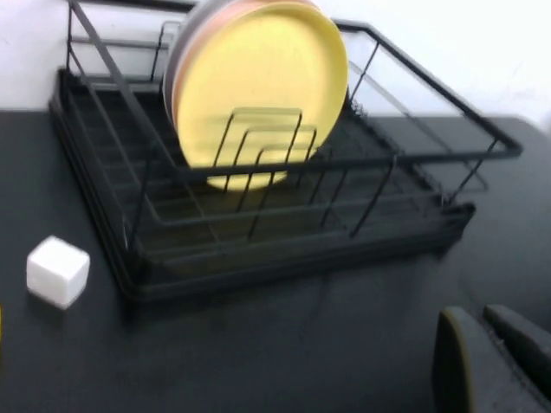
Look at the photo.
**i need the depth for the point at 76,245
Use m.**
The camera is 0.447 m from the point at 76,245.

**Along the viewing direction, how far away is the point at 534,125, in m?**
It's about 1.193 m away.

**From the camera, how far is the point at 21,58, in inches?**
That's 22.0 in.

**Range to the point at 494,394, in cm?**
That's 7.7 cm.

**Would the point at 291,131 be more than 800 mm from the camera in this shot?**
Nope.

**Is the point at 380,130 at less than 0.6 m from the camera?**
Nope.

